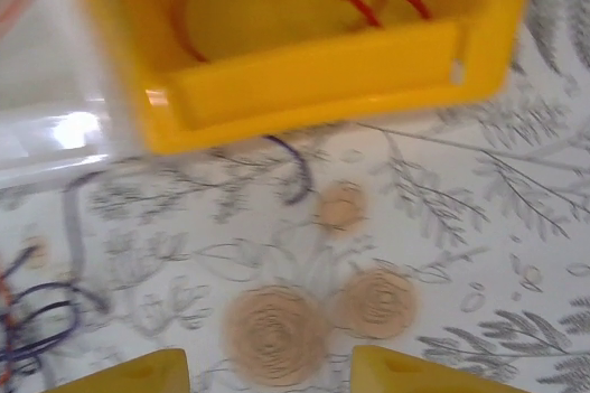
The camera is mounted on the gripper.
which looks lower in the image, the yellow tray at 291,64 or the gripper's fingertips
The gripper's fingertips.
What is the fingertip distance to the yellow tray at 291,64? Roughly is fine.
About 3 inches.
